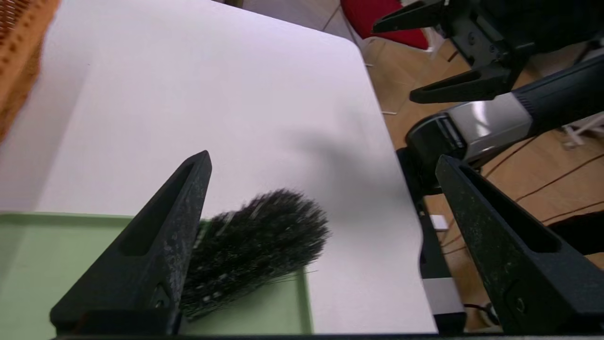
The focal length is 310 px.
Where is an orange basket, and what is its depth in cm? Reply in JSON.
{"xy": [26, 14], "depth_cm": 23.8}
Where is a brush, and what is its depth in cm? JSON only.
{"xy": [258, 242], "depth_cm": 21.5}
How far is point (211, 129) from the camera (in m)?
0.351
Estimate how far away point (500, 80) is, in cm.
24.2
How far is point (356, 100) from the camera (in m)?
0.475
